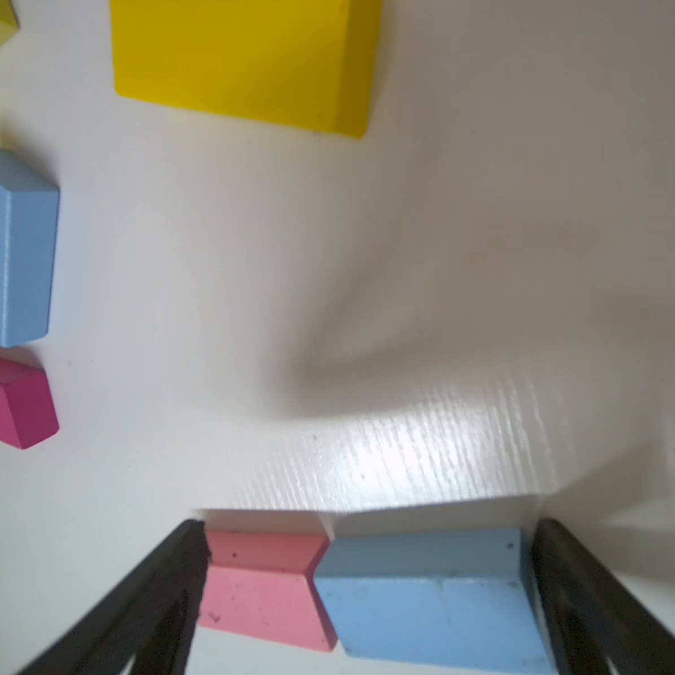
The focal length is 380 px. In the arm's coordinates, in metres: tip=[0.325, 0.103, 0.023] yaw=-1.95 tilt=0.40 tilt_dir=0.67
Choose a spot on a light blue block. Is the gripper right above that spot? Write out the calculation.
Light blue block: at (430, 607)
Where the gripper would land: (387, 503)
Gap right in the image ≈ 0.016 m
Gap up in the image ≈ -0.016 m
Image right, in the arm's axes = (cos(yaw), sin(yaw)) = (cos(-1.95), sin(-1.95)) = (-0.370, -0.929)
Image up, in the arm's axes = (-sin(yaw), cos(yaw)) = (0.929, -0.370)
Move = gap right × image right + gap up × image up = 0.016 × (-0.370, -0.929) + (-0.016) × (0.929, -0.370) = (-0.021, -0.009) m
Target = tip + move = (0.325, 0.103) + (-0.021, -0.009) = (0.304, 0.094) m
Length of the move = √((-0.021)² + (-0.009)²) = 0.023 m
Lined up (within 0.02 m)? 0.023 ≥ 0.02, so no
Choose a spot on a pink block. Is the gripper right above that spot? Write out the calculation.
Pink block: at (265, 597)
Where the gripper would land: (387, 503)
Gap right in the image ≈ -0.035 m
Gap up in the image ≈ -0.032 m
Image right, in the arm's axes = (cos(yaw), sin(yaw)) = (cos(-1.95), sin(-1.95)) = (-0.370, -0.929)
Image up, in the arm's axes = (-sin(yaw), cos(yaw)) = (0.929, -0.370)
Move = gap right × image right + gap up × image up = -0.035 × (-0.370, -0.929) + (-0.032) × (0.929, -0.370) = (-0.017, 0.044) m
Target = tip + move = (0.325, 0.103) + (-0.017, 0.044) = (0.308, 0.147) m
Length of the move = √((-0.017)² + 0.044²) = 0.047 m
Lined up (within 0.02 m)? 0.047 ≥ 0.02, so no
